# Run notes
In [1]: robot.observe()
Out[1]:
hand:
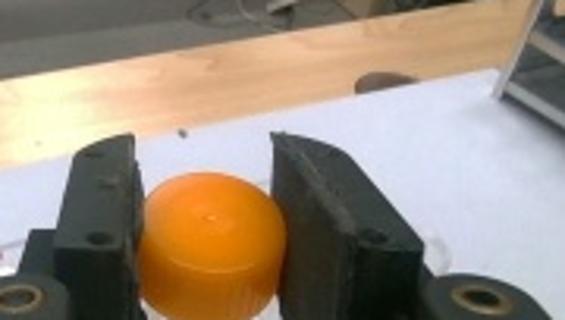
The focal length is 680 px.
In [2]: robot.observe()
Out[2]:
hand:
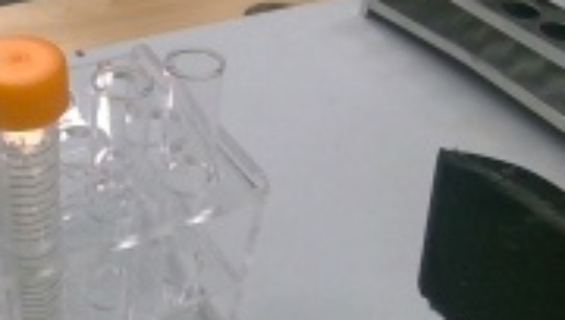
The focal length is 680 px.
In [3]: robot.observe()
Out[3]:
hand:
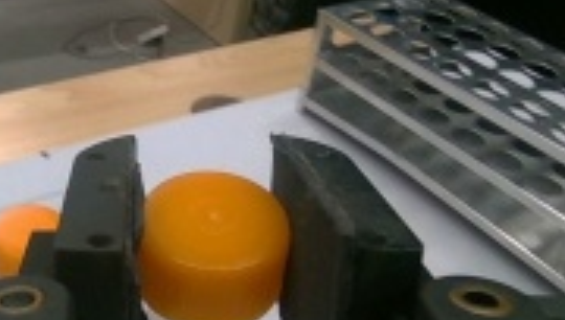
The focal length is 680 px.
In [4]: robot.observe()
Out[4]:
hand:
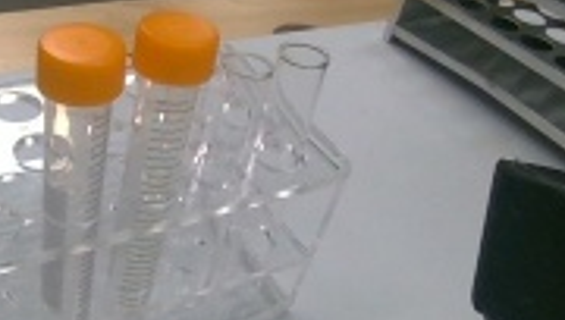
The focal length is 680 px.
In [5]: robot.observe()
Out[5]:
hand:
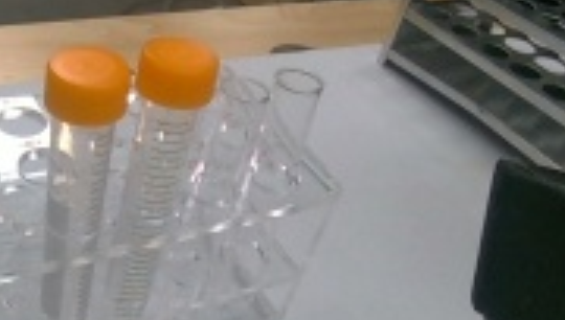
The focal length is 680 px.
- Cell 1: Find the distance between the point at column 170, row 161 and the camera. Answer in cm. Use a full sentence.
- From the lens, the point at column 170, row 161 is about 31.0 centimeters away.
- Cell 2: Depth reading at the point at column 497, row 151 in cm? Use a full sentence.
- The point at column 497, row 151 has a depth from the camera of 35.0 centimeters.
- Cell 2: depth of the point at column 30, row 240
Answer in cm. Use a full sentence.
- The image puts the point at column 30, row 240 at a depth of 15.9 centimeters.
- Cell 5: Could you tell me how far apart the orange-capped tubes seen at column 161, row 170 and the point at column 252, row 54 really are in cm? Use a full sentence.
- The point at column 252, row 54 lies at a distance from the orange-capped tubes seen at column 161, row 170 of about 31.6 centimeters.
